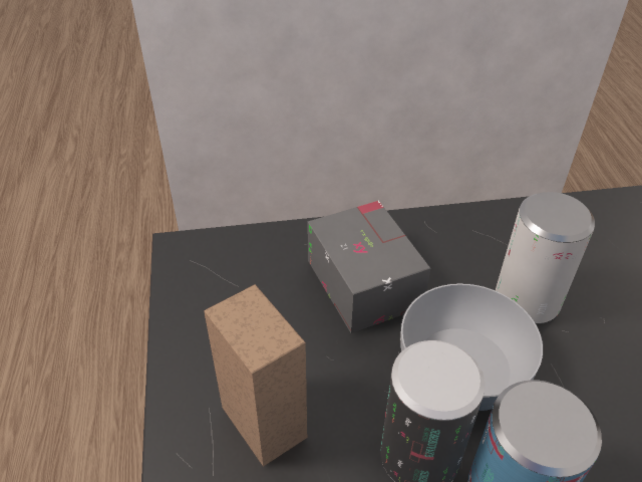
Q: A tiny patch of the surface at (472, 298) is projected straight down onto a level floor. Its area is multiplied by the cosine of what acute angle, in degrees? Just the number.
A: 80
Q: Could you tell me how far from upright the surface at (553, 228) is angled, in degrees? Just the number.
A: 89
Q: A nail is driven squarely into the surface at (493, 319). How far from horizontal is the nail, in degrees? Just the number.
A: 28
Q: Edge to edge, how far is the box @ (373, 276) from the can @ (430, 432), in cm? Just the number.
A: 10.6
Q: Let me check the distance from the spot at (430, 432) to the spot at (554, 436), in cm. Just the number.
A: 8.2
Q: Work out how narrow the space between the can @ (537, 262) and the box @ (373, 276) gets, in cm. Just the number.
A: 7.5
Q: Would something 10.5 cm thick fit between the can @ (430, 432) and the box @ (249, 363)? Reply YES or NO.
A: NO.
